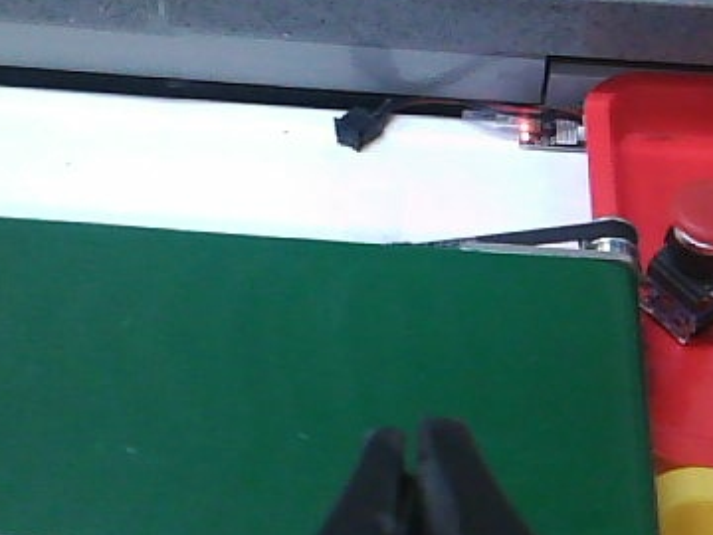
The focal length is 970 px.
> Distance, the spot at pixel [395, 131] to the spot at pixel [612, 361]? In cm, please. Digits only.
24.8
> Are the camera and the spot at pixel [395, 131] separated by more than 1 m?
Nope
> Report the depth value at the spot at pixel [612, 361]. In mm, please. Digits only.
381
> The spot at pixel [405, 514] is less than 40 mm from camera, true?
Nope
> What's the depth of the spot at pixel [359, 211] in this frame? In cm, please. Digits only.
54.2
